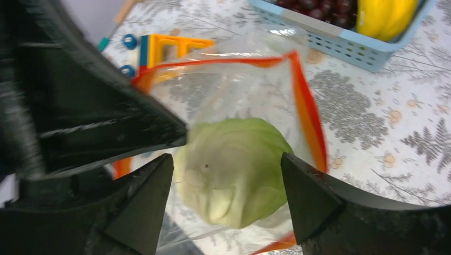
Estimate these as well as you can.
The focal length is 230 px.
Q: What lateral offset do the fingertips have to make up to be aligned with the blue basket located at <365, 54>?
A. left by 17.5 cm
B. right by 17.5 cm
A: B
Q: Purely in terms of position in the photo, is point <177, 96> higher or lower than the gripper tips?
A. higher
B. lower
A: A
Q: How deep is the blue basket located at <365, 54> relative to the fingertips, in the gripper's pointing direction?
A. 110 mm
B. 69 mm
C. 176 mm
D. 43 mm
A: C
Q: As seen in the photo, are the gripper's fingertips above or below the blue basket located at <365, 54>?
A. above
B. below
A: B
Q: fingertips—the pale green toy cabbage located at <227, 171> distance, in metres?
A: 0.008 m
